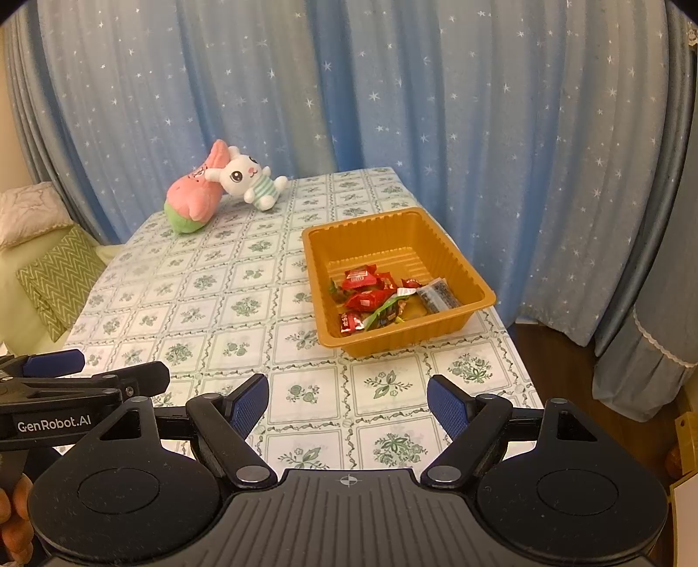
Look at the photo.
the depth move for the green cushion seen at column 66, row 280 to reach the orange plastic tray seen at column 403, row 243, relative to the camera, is closer
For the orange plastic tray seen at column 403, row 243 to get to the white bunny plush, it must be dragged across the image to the left.
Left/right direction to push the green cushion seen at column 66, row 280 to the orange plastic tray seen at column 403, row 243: right.
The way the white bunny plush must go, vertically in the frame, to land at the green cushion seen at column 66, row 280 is down.
